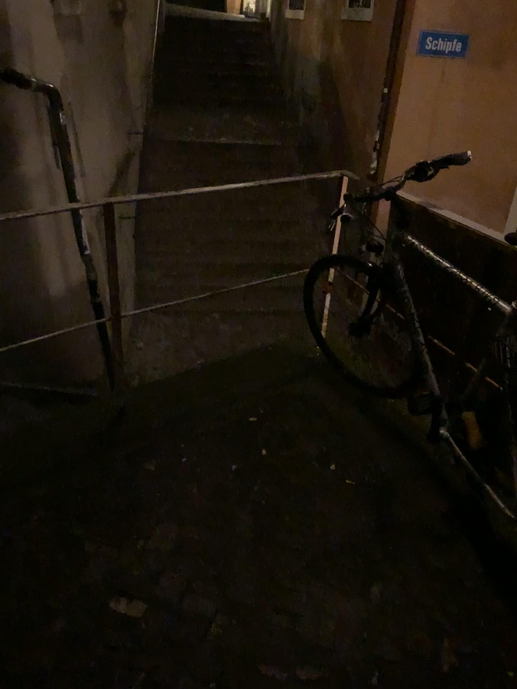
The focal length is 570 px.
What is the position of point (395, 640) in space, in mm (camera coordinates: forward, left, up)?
(1571, -379, -833)

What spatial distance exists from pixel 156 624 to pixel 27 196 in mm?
2637

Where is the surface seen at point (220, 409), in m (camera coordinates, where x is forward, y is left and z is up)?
(2.50, 0.16, -0.32)

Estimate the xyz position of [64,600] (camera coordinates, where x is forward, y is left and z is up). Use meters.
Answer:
(1.61, 0.54, -0.74)

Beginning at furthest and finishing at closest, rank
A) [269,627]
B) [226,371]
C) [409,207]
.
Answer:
[226,371] → [409,207] → [269,627]

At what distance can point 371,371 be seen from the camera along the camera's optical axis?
264 cm

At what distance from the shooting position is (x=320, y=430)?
7.88 feet

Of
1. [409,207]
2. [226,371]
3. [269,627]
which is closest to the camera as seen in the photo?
[269,627]

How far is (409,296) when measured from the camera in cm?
228

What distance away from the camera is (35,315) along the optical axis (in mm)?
3697

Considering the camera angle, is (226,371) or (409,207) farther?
(226,371)

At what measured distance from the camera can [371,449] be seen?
232cm

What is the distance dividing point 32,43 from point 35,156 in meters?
0.66

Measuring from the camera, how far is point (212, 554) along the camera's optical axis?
179cm

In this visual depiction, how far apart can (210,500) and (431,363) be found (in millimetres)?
911

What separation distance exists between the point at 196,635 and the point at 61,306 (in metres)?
2.83

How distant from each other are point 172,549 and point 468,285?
1.22 m

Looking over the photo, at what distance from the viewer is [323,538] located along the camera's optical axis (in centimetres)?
188

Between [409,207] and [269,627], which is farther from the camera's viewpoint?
[409,207]

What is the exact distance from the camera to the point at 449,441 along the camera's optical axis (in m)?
1.85

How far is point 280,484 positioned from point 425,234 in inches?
42.6

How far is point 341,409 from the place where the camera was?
2.56 meters
